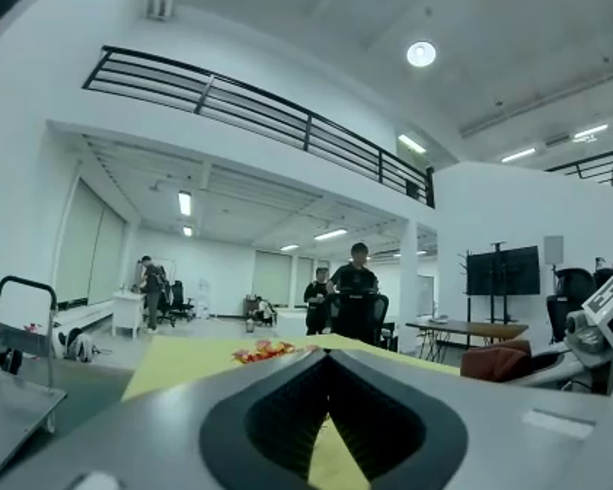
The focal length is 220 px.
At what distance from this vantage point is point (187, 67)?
2.27 metres

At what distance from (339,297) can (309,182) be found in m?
1.74

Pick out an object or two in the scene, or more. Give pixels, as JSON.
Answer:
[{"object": "stand", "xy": [503, 271]}]

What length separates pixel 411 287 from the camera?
3.74 m

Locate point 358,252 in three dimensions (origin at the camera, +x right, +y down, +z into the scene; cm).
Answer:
(57.8, 8.1, 237.8)

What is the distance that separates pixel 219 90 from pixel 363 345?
3.29 metres

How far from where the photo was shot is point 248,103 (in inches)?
109.04

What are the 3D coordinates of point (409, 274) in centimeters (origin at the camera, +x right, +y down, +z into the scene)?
(190.3, 54.5, 377.7)

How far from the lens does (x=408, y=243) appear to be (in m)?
3.86

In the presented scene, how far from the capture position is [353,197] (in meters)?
3.22

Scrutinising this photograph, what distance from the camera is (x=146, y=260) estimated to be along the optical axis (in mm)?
4579

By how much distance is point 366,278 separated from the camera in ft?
5.51

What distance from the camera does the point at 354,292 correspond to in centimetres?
165.2
